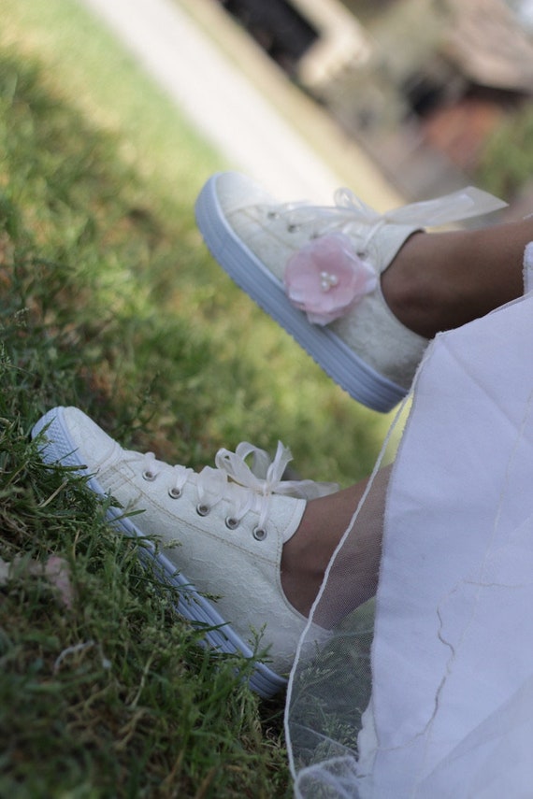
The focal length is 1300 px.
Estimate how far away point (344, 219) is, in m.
1.076
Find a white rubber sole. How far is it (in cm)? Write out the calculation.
Position in the image: (158, 559)
Edge pixels: (37, 421), (273, 693)
Apparent span = sqrt((273 - 37)^2 + (693 - 421)^2) = 360 px
True span ≈ 23.7 cm
Distance from the camera = focal length * true span / apparent span = 1300 * 23.7 / 360 = 85.6 cm
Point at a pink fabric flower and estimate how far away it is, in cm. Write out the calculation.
Position in the image: (327, 278)
Edge pixels: (292, 302), (360, 258)
Apparent span = sqrt((360 - 292)^2 + (302 - 258)^2) = 81 px
True span ≈ 6.5 cm
Distance from the camera = focal length * true span / apparent span = 1300 * 6.5 / 81 = 104.3 cm
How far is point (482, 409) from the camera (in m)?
0.783
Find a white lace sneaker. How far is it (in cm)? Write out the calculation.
Position in the image: (327, 273)
Edge pixels: (204, 186), (425, 343)
Apparent span = sqrt((425 - 204)^2 + (343 - 186)^2) = 271 px
True span ≈ 22.2 cm
Distance from the camera = focal length * true span / apparent span = 1300 * 22.2 / 271 = 106.5 cm
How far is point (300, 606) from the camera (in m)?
0.863
